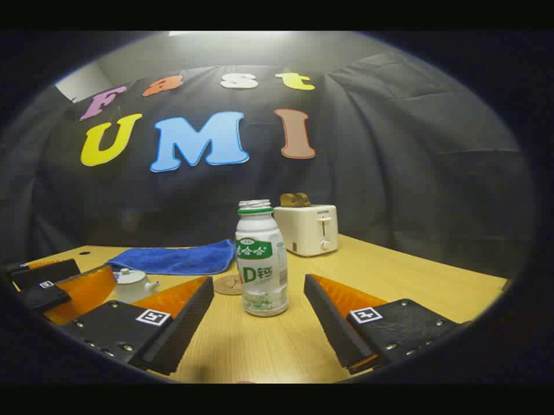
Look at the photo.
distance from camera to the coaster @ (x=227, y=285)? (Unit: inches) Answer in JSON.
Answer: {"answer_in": 11.0}
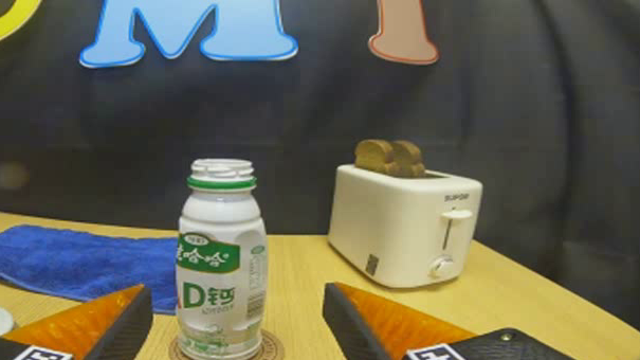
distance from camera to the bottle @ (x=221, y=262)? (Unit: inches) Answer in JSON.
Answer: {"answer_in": 7.1}
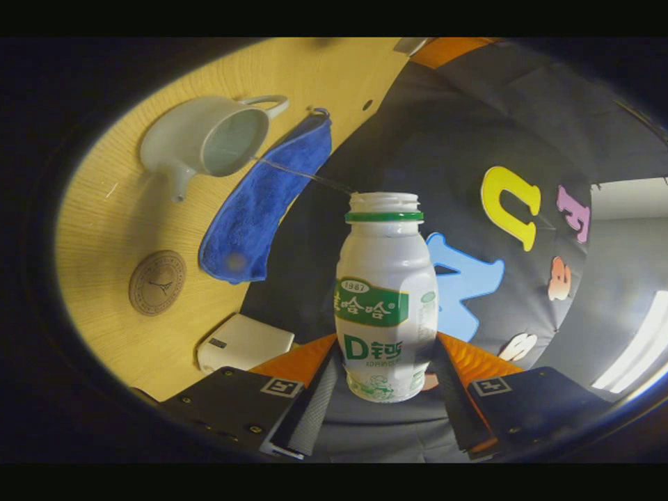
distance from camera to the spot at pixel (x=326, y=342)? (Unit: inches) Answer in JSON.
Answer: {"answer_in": 5.0}
